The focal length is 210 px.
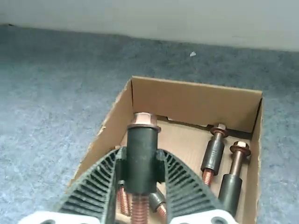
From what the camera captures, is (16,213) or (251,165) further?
(16,213)

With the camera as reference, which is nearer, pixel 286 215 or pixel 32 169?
pixel 286 215

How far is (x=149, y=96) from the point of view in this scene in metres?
0.26

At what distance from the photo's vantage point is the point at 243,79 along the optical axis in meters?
0.30

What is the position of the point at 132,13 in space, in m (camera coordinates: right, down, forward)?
(-0.040, -0.176, 0.378)

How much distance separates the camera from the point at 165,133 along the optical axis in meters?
0.26

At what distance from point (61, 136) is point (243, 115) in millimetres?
230

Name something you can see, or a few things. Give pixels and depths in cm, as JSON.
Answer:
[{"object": "sleeved bolt", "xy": [142, 134], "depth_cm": 11.5}]

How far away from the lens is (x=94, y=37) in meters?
0.43

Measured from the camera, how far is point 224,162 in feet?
0.74

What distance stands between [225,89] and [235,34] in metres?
0.16

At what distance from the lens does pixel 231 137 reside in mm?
242

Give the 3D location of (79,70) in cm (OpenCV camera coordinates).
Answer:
(-13.4, -7.4, 37.3)

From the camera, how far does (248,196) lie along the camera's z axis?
0.19 meters

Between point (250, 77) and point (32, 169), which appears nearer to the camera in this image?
point (32, 169)

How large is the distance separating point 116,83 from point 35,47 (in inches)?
9.42

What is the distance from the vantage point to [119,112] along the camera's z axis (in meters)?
0.25

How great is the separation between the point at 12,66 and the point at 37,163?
256mm
